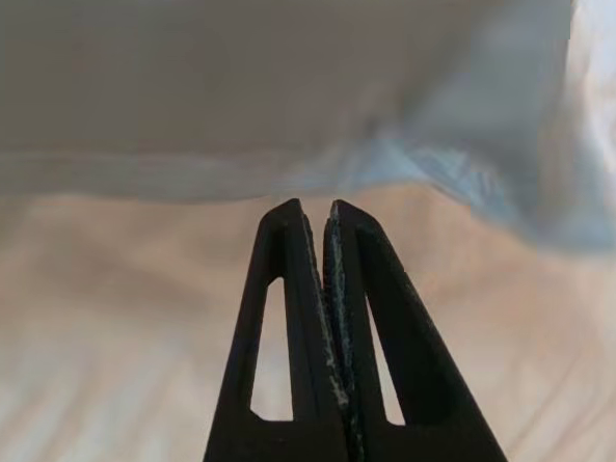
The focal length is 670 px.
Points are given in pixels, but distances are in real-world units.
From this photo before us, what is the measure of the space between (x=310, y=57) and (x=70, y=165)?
107 mm

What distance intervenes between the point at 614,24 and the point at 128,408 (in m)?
0.347

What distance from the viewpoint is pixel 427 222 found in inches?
11.95

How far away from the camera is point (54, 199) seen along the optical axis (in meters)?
0.221

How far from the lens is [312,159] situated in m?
0.267

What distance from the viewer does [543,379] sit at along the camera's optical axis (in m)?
0.337

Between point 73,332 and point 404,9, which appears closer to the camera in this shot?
point 73,332

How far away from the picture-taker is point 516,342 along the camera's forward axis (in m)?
0.329

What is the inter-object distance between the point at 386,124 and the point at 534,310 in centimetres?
12.8

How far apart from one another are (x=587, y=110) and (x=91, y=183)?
27.8cm

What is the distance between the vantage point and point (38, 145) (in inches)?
8.71

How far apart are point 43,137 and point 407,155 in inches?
5.87

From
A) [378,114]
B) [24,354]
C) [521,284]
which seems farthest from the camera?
[521,284]

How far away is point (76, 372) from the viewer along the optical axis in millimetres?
218

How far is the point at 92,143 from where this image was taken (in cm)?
23.1

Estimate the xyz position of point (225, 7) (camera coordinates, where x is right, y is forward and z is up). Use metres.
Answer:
(-0.032, 0.262, 0.087)

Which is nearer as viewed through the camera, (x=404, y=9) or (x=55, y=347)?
(x=55, y=347)

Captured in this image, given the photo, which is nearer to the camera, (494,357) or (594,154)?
(494,357)

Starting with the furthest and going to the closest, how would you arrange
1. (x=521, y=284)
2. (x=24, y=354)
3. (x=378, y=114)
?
1. (x=521, y=284)
2. (x=378, y=114)
3. (x=24, y=354)

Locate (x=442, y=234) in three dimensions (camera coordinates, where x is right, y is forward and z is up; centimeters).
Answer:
(6.1, 30.9, -0.2)

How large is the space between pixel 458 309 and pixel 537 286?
0.186 ft

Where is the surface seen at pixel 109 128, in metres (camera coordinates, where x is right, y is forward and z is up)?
(-0.070, 0.235, 0.036)

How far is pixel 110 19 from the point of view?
0.237 metres
